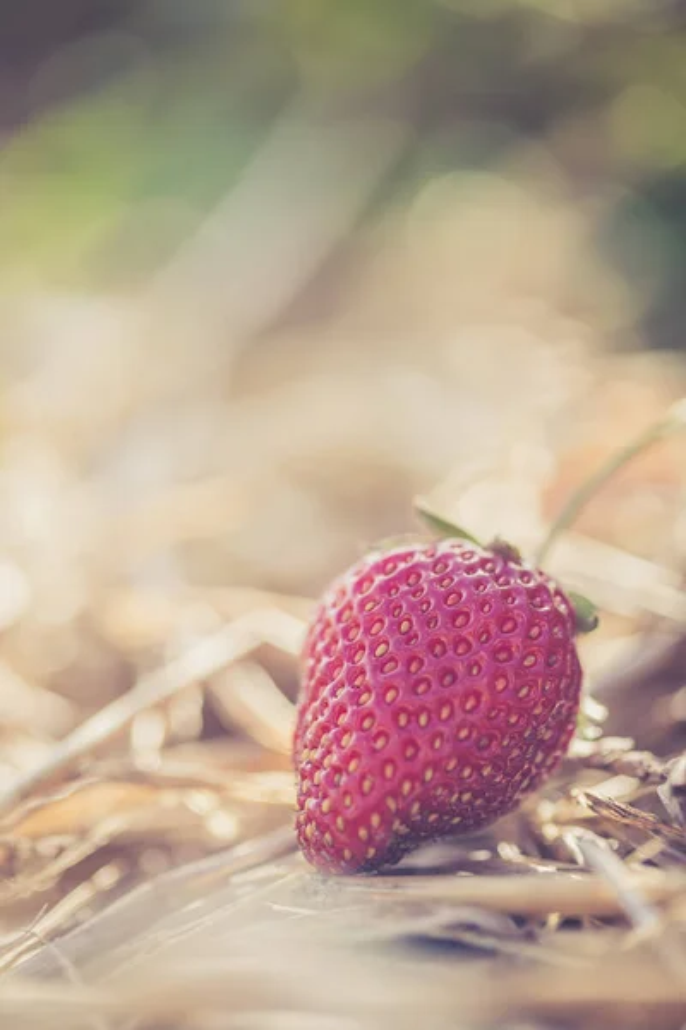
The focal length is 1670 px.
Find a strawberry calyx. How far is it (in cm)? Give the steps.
Location: (506, 555)
Endpoints: (415, 503), (599, 620)
Size in pixels = √((599 − 415)² + (620 − 503)²) = 218 px
Real size ≈ 2.2 cm
Depth = focal length × real size ÷ size in pixels = 1670 × 2.2 ÷ 218 = 16.9 cm
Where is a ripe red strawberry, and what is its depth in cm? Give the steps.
Location: (429, 701)
Endpoints: (319, 866), (518, 557)
Size in pixels = √((518 − 319)² + (866 − 557)²) = 368 px
Real size ≈ 3.4 cm
Depth = focal length × real size ÷ size in pixels = 1670 × 3.4 ÷ 368 = 15.4 cm
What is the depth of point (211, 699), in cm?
20.9
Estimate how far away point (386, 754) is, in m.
0.15
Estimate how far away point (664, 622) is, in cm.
19.7
